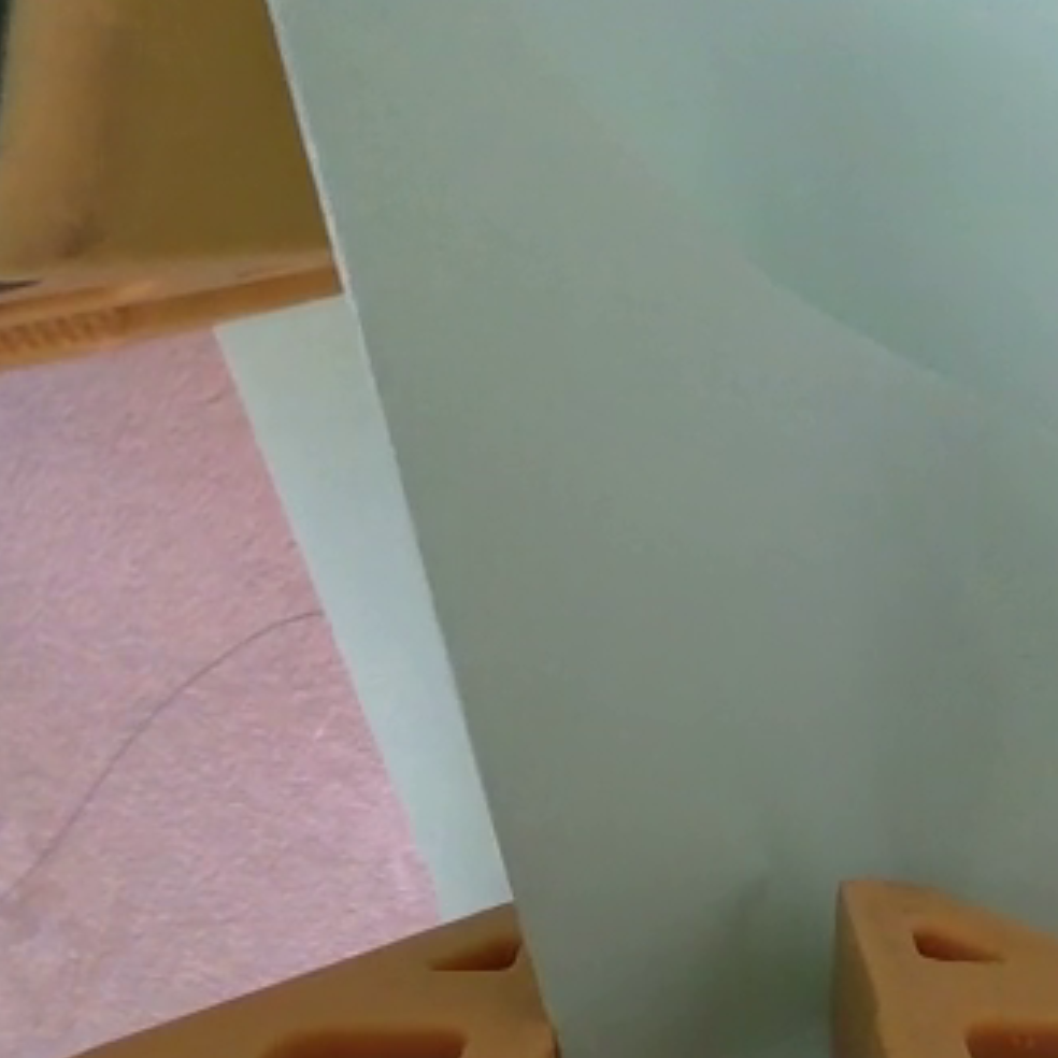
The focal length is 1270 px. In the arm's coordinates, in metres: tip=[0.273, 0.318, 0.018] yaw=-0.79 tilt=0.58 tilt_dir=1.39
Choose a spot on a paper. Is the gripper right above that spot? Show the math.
Paper: pixel (795, 620)
Where the gripper would land: (721, 944)
Gap right in the image ≈ 0.006 m
Gap up in the image ≈ 0.025 m
Image right, in the arm's axes = (cos(yaw), sin(yaw)) = (cos(-0.79), sin(-0.79)) = (0.704, -0.710)
Image up, in the arm's axes = (-sin(yaw), cos(yaw)) = (0.710, 0.704)
Move = gap right × image right + gap up × image up = 0.006 × (0.704, -0.710) + 0.025 × (0.710, 0.704) = (0.022, 0.013) m
New position = tip + move = (0.273, 0.318) + (0.022, 0.013) = (0.295, 0.331) m
Distance to move = √(0.022² + 0.013²) = 0.026 m
Lined up (within 0.02 m)? 0.026 ≥ 0.02, so no
